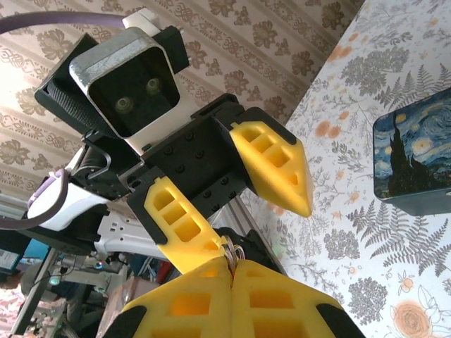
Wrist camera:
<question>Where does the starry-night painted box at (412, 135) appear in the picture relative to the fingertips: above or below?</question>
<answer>above</answer>
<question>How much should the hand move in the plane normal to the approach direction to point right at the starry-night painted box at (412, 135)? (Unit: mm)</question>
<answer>right by 230 millimeters, then down by 39 millimeters</answer>
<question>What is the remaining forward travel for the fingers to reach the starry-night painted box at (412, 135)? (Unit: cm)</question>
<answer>25.6 centimeters</answer>
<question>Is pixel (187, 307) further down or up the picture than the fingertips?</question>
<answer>down</answer>
